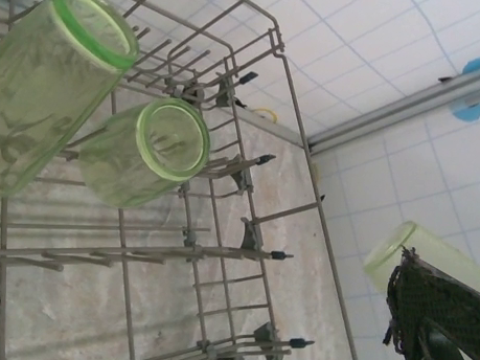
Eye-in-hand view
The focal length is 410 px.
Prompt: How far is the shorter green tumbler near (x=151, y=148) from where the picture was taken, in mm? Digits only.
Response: 292

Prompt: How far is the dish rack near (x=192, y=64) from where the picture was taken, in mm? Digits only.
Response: 552

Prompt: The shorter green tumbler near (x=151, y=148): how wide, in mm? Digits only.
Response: 68

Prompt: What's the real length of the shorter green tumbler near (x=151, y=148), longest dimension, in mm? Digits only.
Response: 109

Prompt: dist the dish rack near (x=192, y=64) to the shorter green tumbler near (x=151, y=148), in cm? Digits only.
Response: 28.4

